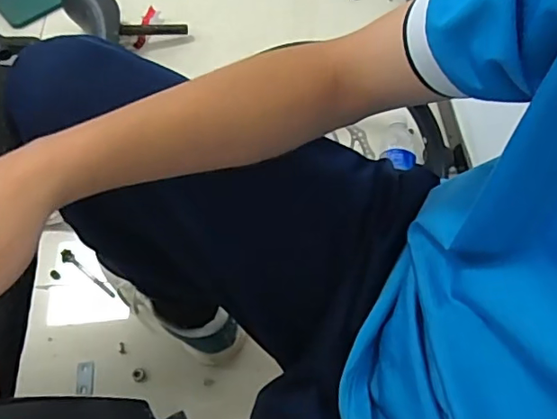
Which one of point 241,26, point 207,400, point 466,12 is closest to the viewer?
point 466,12

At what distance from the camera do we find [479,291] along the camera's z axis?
377 millimetres

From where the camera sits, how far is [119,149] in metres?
0.297

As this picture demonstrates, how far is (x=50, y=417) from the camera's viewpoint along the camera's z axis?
302 millimetres

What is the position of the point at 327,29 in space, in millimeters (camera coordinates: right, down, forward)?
(108, -392, 1116)

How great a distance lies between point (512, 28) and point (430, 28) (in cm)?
4.4

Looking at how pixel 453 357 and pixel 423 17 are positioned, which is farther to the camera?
pixel 453 357

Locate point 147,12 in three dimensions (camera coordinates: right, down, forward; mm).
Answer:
(-284, -426, 1106)

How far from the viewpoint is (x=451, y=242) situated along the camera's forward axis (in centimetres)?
37.9

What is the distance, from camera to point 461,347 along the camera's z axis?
370 mm

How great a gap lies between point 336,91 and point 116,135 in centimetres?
15.2

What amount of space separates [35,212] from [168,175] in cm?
9.2

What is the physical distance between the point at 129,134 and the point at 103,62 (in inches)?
5.58

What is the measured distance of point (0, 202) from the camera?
25.8cm

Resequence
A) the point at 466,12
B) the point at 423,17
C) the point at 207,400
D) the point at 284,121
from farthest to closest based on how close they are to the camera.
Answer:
the point at 207,400 → the point at 284,121 → the point at 423,17 → the point at 466,12

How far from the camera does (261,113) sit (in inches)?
13.83

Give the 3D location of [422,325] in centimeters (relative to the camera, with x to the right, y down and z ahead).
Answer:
(10.4, 8.3, 39.3)

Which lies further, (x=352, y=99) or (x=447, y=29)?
(x=352, y=99)

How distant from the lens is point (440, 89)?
0.324 meters

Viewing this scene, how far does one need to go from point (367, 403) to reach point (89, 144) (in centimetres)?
27.1

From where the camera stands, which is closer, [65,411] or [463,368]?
[65,411]

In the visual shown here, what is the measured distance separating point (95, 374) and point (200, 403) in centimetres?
15.7

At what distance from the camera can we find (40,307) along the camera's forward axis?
2.749 ft
